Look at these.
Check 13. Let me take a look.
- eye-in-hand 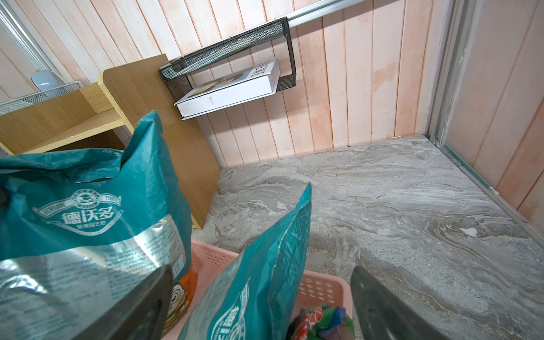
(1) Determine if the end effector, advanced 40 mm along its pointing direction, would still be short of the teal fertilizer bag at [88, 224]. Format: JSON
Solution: {"estimate": true}
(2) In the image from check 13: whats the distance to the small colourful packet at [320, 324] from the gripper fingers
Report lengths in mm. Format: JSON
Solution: {"estimate_mm": 118}
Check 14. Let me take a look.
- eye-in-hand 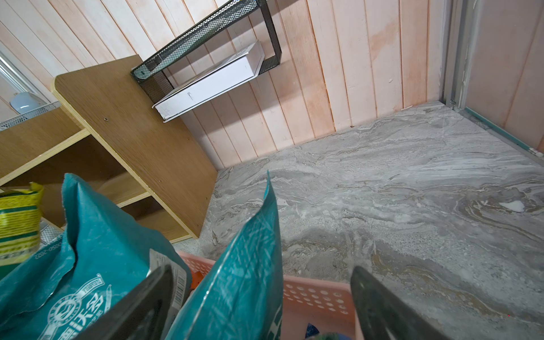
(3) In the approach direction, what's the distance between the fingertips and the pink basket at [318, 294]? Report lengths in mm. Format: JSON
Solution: {"estimate_mm": 85}
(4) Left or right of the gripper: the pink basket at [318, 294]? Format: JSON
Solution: {"estimate": "right"}
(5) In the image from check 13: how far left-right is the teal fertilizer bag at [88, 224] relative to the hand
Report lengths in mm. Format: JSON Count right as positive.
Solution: {"right_mm": -165}
